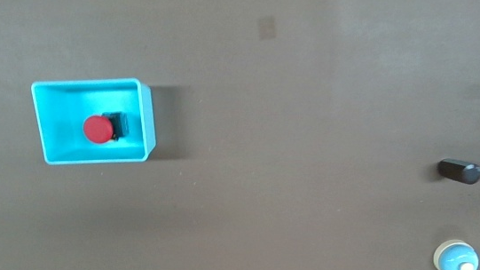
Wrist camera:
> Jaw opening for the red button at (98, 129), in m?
Roughly 0.038 meters.
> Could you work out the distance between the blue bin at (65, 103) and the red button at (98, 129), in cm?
Somewhere around 10.0 centimeters.
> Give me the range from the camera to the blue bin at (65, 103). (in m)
The camera is 0.500 meters from the blue bin at (65, 103).
